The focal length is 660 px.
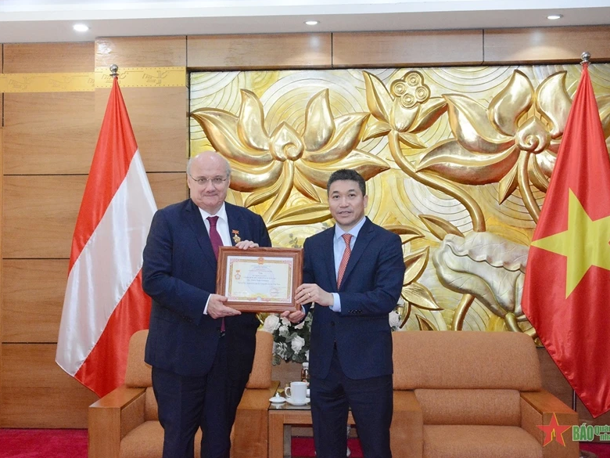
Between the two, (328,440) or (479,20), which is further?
(479,20)

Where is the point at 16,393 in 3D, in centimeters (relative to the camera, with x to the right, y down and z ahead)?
(-212, 121, 489)

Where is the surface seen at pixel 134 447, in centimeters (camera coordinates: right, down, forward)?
(-84, 108, 328)

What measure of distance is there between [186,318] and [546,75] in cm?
328

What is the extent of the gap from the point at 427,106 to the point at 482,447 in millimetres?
2375

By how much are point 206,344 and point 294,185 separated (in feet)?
7.41

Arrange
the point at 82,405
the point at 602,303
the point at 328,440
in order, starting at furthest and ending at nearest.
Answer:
the point at 82,405 → the point at 602,303 → the point at 328,440

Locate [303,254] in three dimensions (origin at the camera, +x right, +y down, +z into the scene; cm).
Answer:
(0, 11, 283)

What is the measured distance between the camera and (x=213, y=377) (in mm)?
2678

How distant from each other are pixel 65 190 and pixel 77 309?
3.17ft

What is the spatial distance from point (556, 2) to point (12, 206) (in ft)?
13.3

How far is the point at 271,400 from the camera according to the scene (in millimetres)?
3565

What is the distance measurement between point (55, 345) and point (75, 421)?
0.57m

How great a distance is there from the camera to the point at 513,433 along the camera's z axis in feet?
11.6

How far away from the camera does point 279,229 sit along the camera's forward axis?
4.74 meters

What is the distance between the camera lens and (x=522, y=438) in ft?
11.2

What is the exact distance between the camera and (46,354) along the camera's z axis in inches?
192

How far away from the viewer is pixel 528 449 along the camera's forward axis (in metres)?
3.31

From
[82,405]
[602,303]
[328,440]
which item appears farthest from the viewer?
[82,405]

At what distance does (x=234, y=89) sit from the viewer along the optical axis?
4.79 m

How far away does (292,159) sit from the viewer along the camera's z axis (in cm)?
470

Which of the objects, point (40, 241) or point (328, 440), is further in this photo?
point (40, 241)

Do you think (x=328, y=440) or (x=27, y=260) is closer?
(x=328, y=440)
